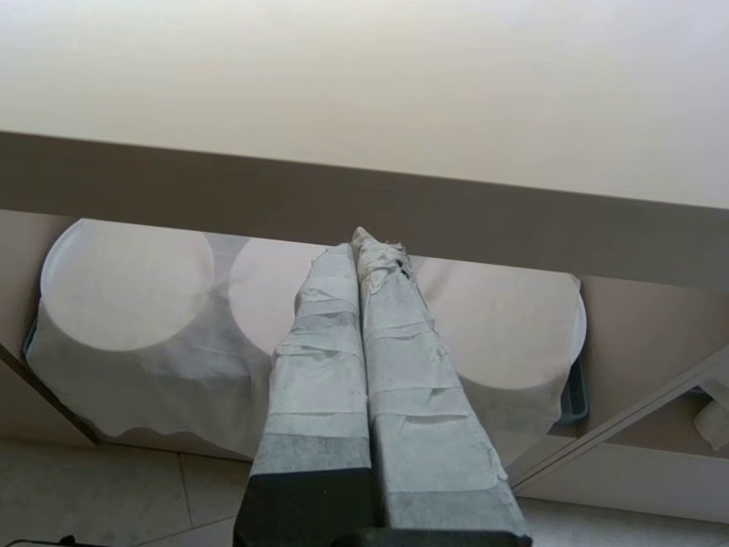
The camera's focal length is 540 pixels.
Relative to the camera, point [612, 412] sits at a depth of 70.5 centimeters.
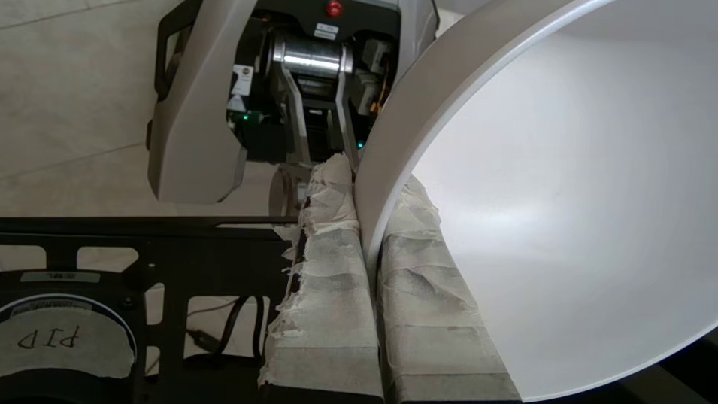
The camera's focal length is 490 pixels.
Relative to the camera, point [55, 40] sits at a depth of 99.0 centimeters.
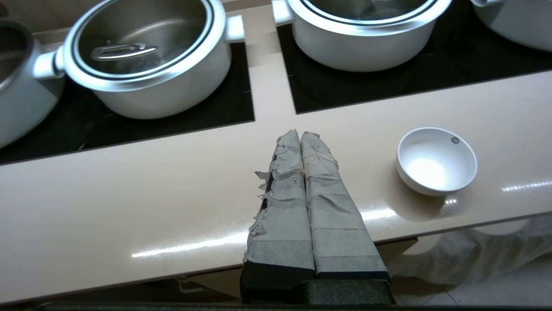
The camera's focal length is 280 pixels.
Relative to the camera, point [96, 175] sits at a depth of 55.3 centimeters.
